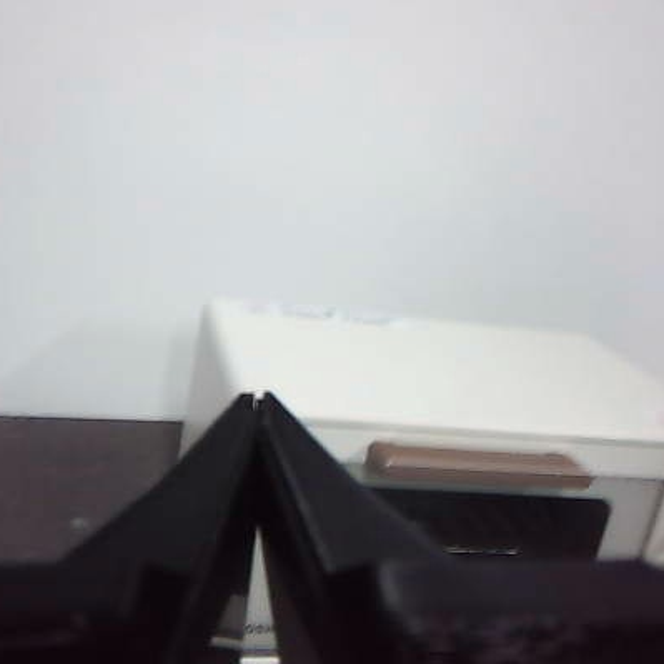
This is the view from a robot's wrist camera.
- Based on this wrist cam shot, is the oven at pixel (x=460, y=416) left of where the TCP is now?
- no
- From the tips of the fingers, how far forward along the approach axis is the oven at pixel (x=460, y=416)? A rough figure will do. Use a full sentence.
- Looking down the gripper's axis, the fingertips are behind the oven at pixel (x=460, y=416) by 32 centimeters.
